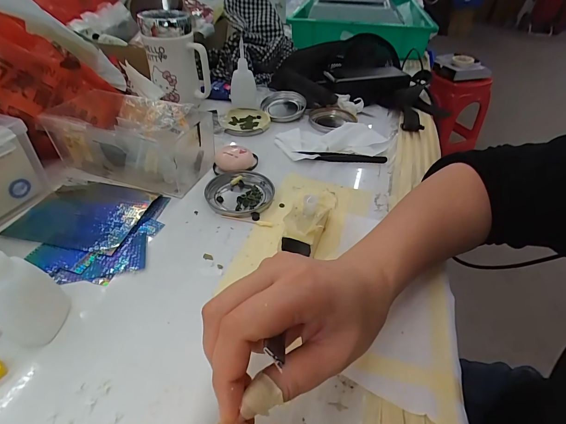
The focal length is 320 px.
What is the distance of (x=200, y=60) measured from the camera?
50.6 cm

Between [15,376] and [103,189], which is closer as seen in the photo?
[15,376]

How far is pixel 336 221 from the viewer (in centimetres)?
35.2

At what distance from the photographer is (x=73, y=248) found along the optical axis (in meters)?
0.30

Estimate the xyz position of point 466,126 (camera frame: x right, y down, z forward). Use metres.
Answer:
(1.048, -0.492, 1.822)

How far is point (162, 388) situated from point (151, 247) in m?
0.14

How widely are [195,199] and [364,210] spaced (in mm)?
196

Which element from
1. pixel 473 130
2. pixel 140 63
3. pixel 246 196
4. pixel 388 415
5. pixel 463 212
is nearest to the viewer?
pixel 388 415

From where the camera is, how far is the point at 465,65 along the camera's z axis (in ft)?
5.23

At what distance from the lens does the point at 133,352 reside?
236mm

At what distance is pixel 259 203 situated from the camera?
368mm

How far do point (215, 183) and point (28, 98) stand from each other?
21.8 centimetres

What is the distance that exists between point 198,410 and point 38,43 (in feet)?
1.29

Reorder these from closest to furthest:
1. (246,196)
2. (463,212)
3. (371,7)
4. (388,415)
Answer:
(388,415) → (463,212) → (246,196) → (371,7)

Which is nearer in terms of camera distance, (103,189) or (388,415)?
(388,415)

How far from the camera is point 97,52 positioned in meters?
0.43

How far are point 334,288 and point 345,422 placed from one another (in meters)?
0.11

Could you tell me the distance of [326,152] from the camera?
456 mm

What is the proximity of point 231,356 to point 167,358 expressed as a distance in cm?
11.8

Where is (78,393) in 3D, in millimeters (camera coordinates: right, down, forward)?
(-137, 122, 214)

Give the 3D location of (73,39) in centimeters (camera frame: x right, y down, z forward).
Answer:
(-25.6, -21.1, 38.7)

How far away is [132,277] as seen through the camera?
28.7 cm

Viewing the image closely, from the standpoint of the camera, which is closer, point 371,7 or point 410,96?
point 410,96
